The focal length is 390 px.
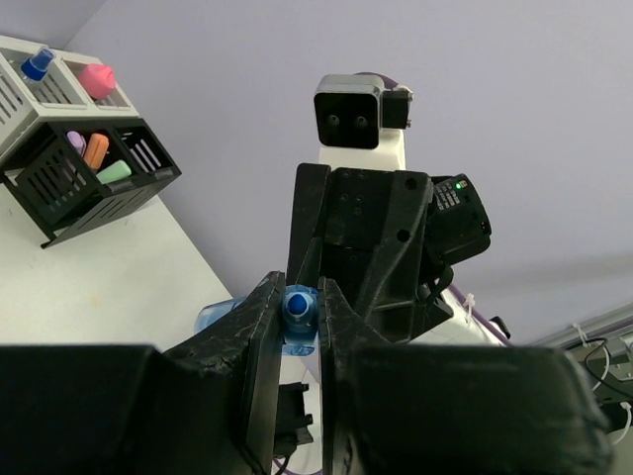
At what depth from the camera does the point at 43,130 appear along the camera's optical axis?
45.5cm

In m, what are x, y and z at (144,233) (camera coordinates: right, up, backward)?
(-0.304, 0.014, -0.685)

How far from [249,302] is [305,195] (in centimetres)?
13.1

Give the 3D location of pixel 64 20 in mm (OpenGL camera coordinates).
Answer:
(-459, 403, -701)

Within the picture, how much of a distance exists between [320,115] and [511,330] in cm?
69.0

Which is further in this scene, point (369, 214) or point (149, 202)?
point (149, 202)

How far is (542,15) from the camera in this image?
593mm

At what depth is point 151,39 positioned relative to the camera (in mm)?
724

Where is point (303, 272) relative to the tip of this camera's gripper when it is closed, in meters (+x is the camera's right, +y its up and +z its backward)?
(-0.001, 0.000, -0.058)

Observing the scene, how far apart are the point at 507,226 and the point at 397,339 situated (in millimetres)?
564

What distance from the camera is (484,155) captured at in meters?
0.67

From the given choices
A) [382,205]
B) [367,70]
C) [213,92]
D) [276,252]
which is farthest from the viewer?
[276,252]

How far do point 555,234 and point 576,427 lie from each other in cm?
77.4

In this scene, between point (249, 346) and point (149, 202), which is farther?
point (149, 202)

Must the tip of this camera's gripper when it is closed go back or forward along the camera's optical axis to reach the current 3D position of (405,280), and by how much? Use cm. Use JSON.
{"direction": "forward", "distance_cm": 7.6}

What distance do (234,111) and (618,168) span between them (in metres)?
0.68

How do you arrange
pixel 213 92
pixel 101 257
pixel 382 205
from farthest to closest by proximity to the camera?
pixel 213 92 > pixel 101 257 > pixel 382 205

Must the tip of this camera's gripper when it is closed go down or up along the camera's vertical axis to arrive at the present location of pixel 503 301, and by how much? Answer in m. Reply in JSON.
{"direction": "down", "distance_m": 0.100}

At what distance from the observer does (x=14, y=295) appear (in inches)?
17.46

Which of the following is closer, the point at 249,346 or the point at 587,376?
the point at 249,346

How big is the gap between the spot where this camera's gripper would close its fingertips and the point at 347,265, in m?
0.09

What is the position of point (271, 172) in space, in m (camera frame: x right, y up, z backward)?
(-0.088, 0.134, -0.759)

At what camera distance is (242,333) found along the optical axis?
3.46 inches

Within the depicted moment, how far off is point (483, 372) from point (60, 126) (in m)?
0.55

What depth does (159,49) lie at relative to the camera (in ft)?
2.39

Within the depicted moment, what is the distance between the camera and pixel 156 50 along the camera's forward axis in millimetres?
729

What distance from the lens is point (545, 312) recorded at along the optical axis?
73.7 centimetres
